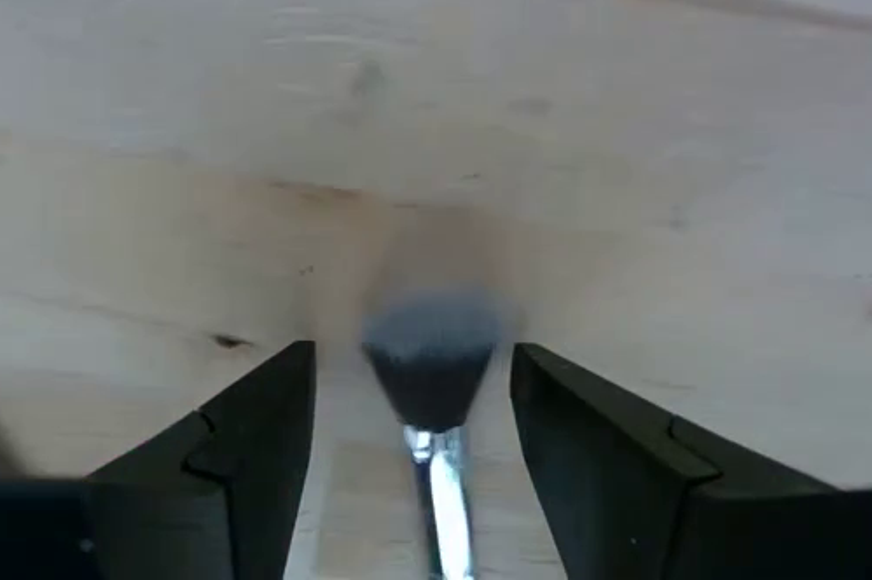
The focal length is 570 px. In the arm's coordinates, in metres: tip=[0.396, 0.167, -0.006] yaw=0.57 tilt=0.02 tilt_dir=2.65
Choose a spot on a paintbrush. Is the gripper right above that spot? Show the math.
Paintbrush: pixel (427, 371)
Going straight down, the gripper lands at: (416, 353)
Error right in the image ≈ 0.002 m
Error up in the image ≈ -0.004 m
Image right, in the arm's axes = (cos(yaw), sin(yaw)) = (cos(0.57), sin(0.57)) = (0.842, 0.540)
Image up, in the arm's axes = (-sin(yaw), cos(yaw)) = (-0.540, 0.842)
Move = error right * image right + error up * image up = 0.002 * (0.842, 0.540) + (-0.004) * (-0.540, 0.842) = (0.004, -0.002) m
New position = tip + move = (0.396, 0.167) + (0.004, -0.002) = (0.400, 0.165) m
Distance to move = sqrt(0.004^2 + (-0.002)^2) = 0.004 m
Lined up (within 0.02 m)? 0.004 < 0.02, so yes
